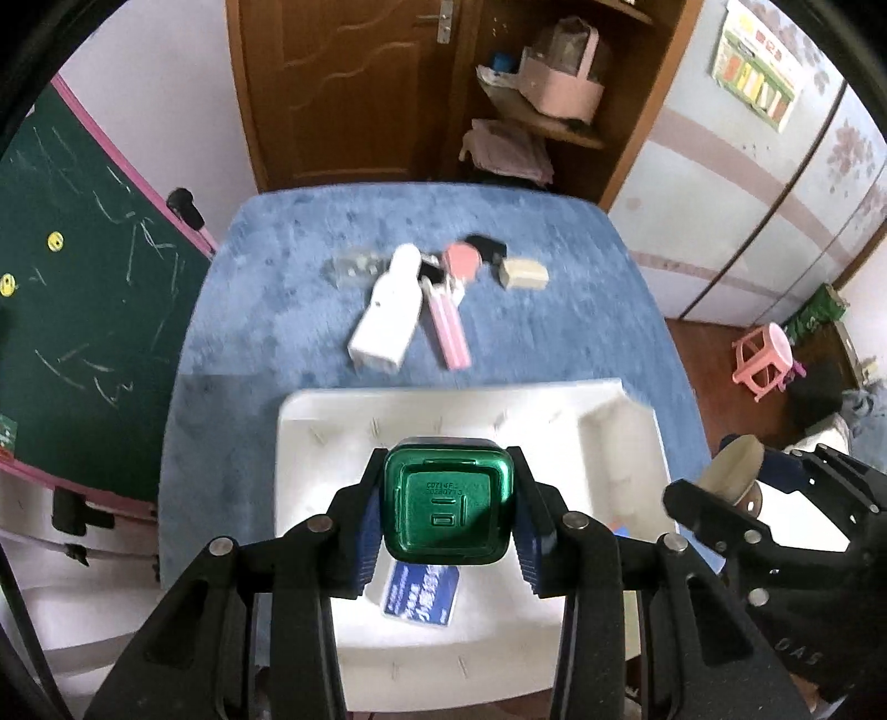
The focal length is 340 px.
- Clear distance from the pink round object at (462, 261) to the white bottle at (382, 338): 0.032m
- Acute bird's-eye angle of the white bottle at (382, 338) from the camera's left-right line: 78 degrees
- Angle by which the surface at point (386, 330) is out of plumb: 88 degrees
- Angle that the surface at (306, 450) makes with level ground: 86 degrees
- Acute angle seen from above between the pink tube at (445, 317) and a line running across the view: 72 degrees
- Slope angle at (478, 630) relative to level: 1 degree
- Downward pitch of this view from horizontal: 61 degrees
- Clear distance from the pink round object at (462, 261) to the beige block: 0.030m
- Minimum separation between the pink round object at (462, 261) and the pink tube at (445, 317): 0.029m
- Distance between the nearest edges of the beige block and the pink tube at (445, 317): 0.089m
